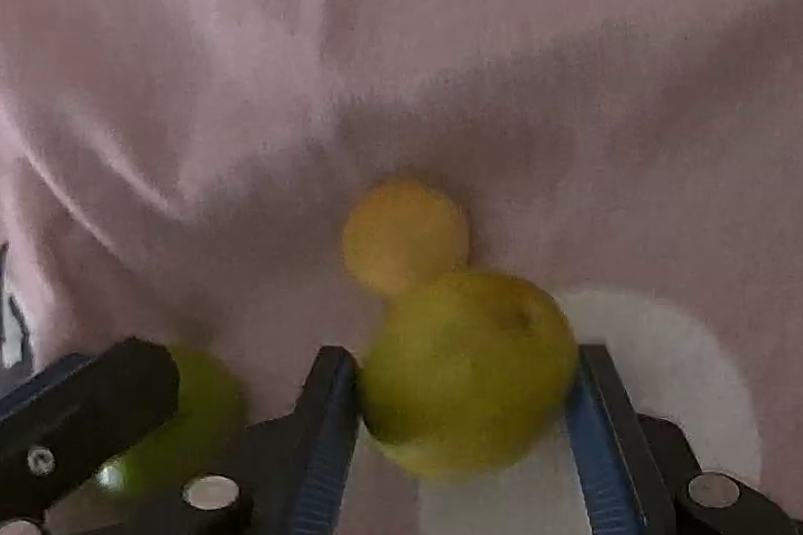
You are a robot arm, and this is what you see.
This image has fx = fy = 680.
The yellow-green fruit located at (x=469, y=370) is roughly 3cm across.
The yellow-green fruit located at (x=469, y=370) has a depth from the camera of 10cm.
